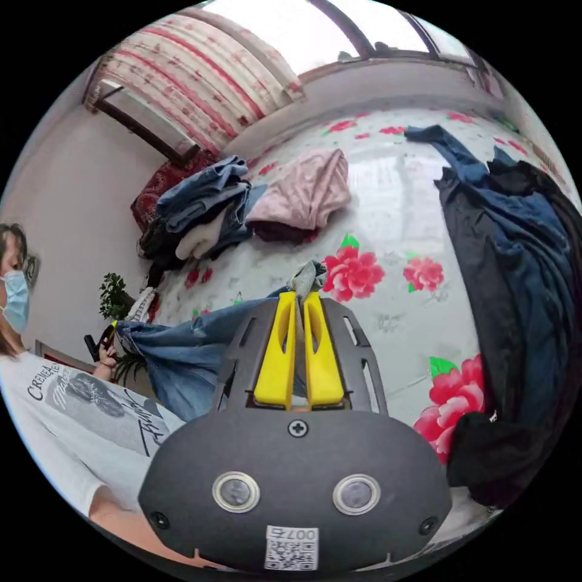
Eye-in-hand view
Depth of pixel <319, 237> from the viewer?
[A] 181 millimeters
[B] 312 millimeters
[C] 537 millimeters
C
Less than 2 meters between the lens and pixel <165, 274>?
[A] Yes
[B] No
A
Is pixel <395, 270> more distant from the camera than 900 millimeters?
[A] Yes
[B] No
B
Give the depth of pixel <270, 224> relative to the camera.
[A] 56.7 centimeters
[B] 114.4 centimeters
A
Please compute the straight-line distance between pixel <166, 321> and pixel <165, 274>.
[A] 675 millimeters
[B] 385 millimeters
A
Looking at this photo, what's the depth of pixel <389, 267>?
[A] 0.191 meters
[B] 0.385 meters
B
